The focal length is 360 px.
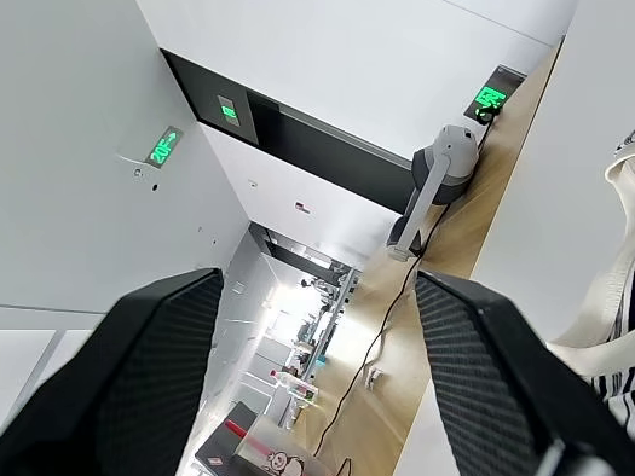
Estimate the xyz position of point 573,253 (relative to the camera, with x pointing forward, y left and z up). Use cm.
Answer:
(27.3, -19.4, -1.2)

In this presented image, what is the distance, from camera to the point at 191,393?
82 mm

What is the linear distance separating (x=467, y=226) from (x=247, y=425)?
54.8cm

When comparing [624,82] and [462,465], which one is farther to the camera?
[624,82]

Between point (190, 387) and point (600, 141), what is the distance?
0.373 m

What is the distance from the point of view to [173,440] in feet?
0.242

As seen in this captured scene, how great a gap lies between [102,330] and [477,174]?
675 mm

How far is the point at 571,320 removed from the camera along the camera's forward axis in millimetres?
240

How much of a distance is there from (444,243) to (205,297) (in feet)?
1.975

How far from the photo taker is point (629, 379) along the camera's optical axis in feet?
0.561

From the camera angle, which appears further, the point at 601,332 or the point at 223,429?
the point at 223,429

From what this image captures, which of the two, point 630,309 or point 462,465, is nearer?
point 462,465

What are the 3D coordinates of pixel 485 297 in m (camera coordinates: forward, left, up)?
(0.073, -0.034, -0.012)

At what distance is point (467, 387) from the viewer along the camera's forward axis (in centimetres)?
7.0

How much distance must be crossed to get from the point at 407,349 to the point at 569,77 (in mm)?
420

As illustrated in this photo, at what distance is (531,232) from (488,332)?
33.8 centimetres

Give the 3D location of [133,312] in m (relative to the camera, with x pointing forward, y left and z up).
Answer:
(0.071, 0.036, -0.015)

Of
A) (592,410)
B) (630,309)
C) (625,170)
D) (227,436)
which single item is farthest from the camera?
(227,436)

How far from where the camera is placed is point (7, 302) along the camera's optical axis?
207.5cm

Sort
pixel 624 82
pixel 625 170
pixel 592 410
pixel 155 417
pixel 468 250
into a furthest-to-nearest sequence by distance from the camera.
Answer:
pixel 468 250
pixel 624 82
pixel 625 170
pixel 155 417
pixel 592 410

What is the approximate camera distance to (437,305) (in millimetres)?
85

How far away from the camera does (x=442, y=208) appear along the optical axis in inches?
31.05

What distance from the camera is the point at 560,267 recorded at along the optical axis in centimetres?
28.0
